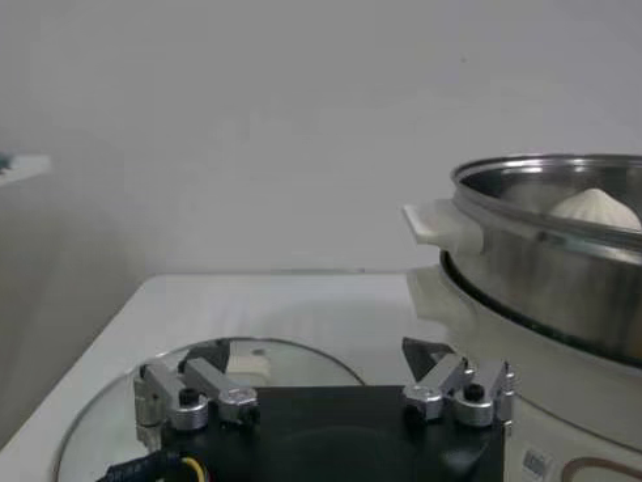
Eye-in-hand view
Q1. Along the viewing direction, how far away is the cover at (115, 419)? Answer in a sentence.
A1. From where the picture was taken, the cover at (115, 419) is about 390mm away.

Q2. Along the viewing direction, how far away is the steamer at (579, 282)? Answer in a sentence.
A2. From where the picture was taken, the steamer at (579, 282) is about 241mm away.

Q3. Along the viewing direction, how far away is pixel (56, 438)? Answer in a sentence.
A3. From where the picture was taken, pixel (56, 438) is about 369mm away.

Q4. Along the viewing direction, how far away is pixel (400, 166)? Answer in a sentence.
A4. From where the picture was taken, pixel (400, 166) is about 666mm away.

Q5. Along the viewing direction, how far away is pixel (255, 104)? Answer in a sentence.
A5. From where the picture was taken, pixel (255, 104) is about 628mm away.

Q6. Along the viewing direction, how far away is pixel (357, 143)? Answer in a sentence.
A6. From where the picture was taken, pixel (357, 143) is about 652mm away.

